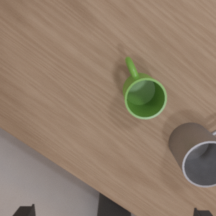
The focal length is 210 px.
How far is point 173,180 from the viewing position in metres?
0.467

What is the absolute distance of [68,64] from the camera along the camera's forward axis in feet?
1.350

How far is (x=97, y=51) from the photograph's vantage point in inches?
15.89

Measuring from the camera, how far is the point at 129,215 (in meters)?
0.524

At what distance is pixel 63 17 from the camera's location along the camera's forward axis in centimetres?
39.1

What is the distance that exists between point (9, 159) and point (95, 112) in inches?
10.19

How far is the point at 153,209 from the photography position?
0.487m

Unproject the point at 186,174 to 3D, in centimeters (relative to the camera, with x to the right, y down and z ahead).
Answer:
(14.0, 11.9, 37.4)

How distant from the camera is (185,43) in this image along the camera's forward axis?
1.296ft

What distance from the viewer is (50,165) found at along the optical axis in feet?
1.969

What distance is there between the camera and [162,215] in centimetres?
49.0

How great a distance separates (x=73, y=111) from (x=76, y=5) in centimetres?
19.5

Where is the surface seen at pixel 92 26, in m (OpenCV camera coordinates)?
(-0.028, -0.148, 0.393)

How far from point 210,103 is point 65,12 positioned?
0.327 metres

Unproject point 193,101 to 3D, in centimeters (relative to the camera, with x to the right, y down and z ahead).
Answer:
(16.9, -1.3, 42.1)
